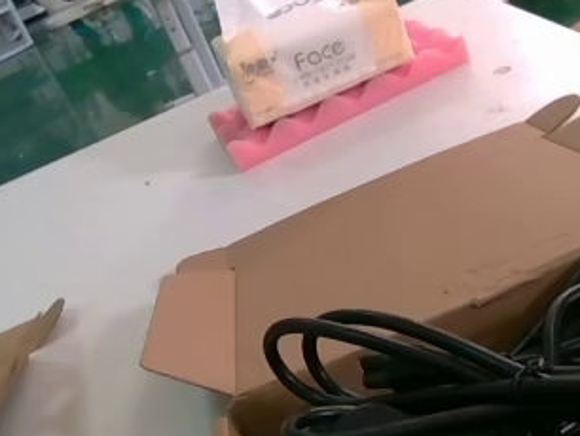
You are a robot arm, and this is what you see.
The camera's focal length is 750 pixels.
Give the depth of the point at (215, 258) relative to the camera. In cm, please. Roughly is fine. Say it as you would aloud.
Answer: fifty-three centimetres
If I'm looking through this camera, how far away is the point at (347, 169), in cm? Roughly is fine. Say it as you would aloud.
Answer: fifty-eight centimetres
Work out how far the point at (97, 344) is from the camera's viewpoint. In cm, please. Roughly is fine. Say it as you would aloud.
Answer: fifty-one centimetres
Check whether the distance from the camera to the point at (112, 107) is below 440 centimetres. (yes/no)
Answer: yes
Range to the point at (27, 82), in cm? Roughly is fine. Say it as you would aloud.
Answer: four hundred forty-six centimetres
